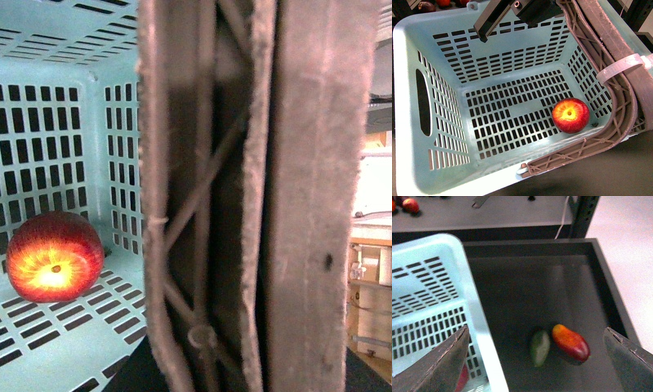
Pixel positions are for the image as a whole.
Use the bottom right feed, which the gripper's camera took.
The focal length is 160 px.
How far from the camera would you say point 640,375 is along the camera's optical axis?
0.073 metres

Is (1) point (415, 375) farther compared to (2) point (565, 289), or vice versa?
(2) point (565, 289)

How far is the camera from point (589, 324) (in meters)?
0.525

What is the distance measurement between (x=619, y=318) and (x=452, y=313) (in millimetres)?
464

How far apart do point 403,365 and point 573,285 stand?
22.37 inches

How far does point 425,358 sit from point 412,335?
0.405 metres

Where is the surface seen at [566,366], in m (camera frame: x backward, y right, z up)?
(-0.452, 0.121, -0.197)

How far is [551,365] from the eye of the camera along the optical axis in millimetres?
454

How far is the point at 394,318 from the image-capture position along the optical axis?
1.269ft

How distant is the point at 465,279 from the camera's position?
230 mm

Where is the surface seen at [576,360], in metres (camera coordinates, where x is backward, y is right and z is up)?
(-0.449, 0.151, -0.178)

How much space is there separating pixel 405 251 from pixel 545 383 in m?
0.428

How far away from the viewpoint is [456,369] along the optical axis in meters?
0.083

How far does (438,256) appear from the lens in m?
0.282

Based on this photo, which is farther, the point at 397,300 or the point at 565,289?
the point at 565,289

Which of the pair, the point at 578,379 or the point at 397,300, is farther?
the point at 578,379

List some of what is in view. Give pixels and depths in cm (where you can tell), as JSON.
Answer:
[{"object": "apple", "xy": [462, 378]}, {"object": "dark bin", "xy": [604, 277], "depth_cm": 55.9}, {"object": "elongated red-orange fruit", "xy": [570, 342], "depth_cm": 45.1}, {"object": "dark green oval fruit", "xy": [539, 347], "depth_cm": 44.9}]

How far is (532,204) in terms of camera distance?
947 millimetres
